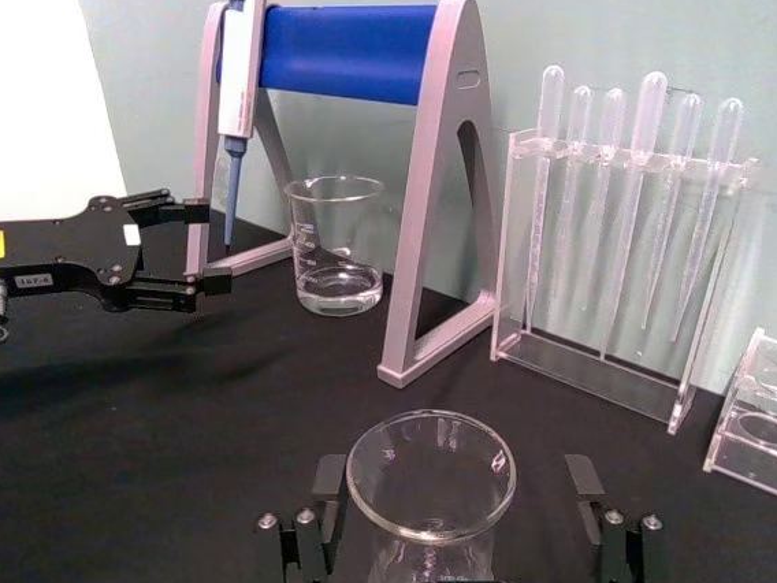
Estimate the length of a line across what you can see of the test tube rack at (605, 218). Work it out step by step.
True span ~ 22.9 cm
Edges: (570, 383), (654, 73)
Apparent span = sqrt((654 - 570)**2 + (383 - 73)**2) = 321 px
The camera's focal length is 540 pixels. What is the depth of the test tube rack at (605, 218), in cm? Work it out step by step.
Distance from the camera = focal length * true span / apparent span = 540 * 22.9 / 321 = 38.5 cm
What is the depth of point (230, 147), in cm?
47.9
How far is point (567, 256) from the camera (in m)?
0.46
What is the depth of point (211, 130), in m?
0.52
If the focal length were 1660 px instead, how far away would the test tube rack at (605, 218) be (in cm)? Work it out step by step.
Distance from the camera = focal length * true span / apparent span = 1660 * 22.9 / 321 = 118.4 cm
